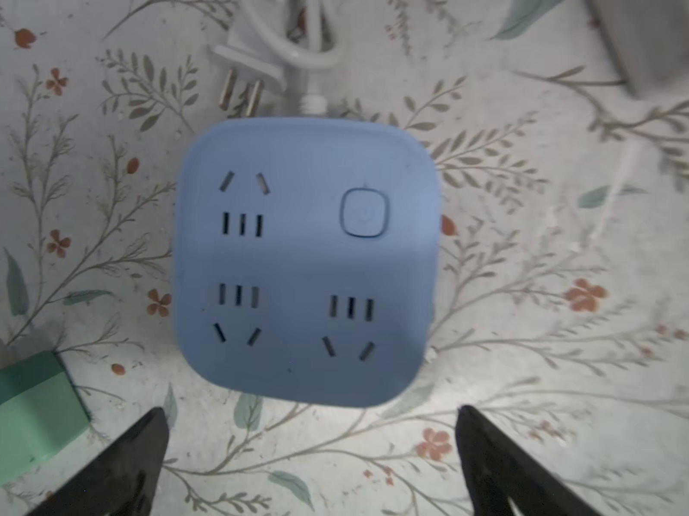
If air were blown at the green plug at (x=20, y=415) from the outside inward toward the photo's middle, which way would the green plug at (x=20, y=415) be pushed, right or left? right
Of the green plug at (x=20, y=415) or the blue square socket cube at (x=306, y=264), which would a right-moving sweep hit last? the blue square socket cube
